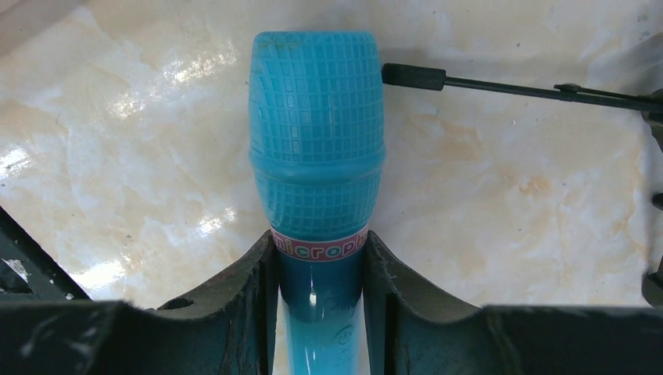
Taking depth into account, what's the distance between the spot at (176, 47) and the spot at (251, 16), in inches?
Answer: 1.1
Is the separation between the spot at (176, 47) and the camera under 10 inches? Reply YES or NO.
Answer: YES
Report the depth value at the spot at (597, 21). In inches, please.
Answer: 5.3
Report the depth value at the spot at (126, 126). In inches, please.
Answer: 4.9
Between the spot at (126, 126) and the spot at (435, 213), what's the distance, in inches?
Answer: 5.3
